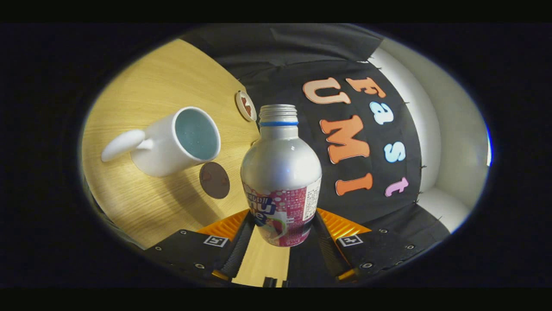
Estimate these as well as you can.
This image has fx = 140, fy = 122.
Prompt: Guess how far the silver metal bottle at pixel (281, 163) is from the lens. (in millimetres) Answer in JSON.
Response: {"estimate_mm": 92}

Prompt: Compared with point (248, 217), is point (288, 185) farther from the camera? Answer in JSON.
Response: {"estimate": false}

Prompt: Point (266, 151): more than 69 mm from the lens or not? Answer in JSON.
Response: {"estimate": true}

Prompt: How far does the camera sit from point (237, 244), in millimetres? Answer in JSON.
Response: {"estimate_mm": 75}

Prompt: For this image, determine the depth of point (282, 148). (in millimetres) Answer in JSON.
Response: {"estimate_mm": 97}

